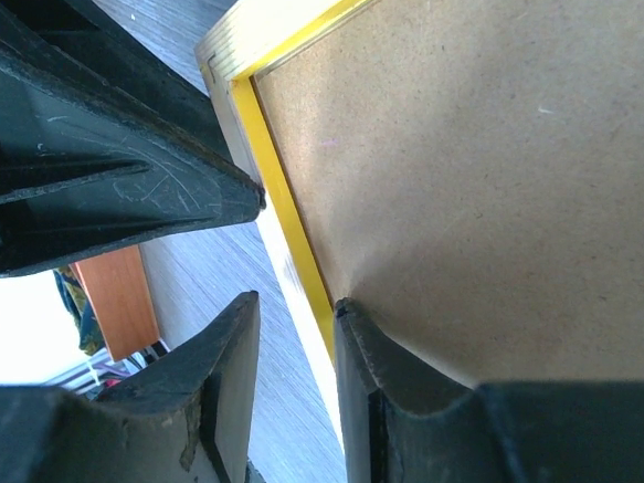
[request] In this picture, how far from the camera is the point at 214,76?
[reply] Approximately 14.0cm.
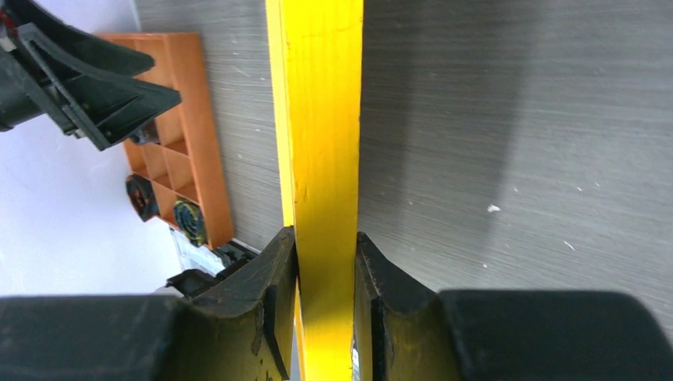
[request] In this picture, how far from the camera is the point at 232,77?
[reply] Approximately 46.7cm.
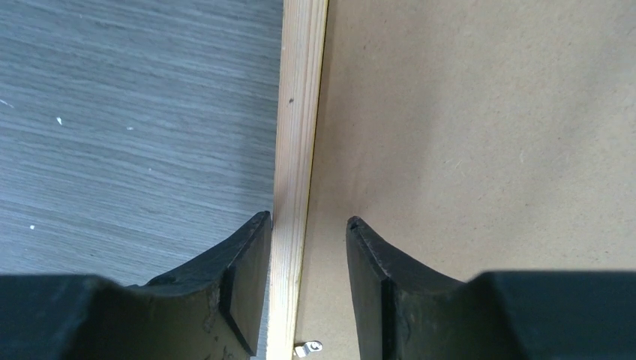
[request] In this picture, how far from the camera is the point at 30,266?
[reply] Approximately 19.9cm.
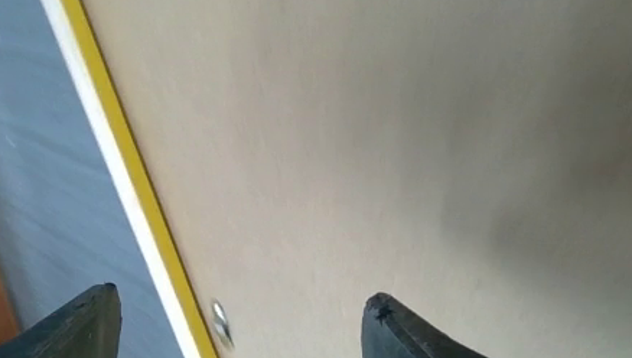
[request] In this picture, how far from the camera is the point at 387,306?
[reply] Approximately 13.0cm.
